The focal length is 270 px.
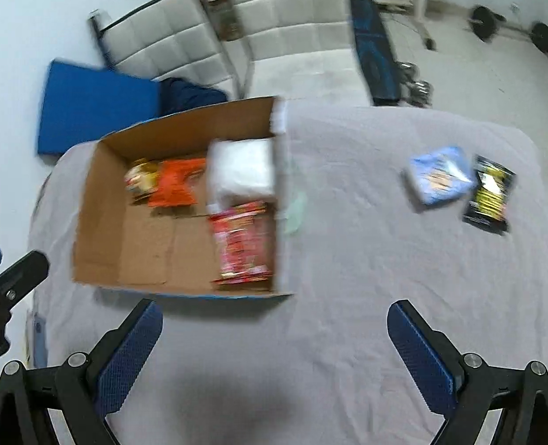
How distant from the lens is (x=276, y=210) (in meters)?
0.383

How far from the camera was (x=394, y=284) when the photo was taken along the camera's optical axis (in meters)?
0.328

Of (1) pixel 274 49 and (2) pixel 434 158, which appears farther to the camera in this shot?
(1) pixel 274 49

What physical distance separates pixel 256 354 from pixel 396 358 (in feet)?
0.620

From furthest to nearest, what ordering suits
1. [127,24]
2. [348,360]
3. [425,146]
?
1. [127,24]
2. [425,146]
3. [348,360]

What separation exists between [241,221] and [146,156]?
26.2cm

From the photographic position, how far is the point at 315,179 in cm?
39.3

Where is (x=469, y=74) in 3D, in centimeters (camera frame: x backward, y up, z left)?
(-116.4, 92.6, -121.7)

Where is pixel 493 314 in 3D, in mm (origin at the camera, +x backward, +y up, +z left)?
(-276, -132, -315)

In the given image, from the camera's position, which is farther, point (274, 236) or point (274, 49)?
point (274, 49)

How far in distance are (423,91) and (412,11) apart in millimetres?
983

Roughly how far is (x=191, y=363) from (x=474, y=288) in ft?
1.399

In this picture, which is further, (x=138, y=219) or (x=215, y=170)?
(x=138, y=219)

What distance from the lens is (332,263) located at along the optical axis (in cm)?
35.5

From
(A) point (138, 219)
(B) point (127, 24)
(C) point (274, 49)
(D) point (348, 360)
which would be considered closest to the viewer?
(D) point (348, 360)

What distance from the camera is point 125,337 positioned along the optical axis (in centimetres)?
7.5

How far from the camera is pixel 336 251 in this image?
358 millimetres

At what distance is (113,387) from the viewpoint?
0.061 m

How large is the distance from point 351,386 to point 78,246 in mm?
444

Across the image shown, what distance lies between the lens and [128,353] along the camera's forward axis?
2.90 inches

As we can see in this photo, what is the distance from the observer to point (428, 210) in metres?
0.344

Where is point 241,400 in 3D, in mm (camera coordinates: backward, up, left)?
(-321, -252, 46)

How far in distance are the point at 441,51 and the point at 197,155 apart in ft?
5.821
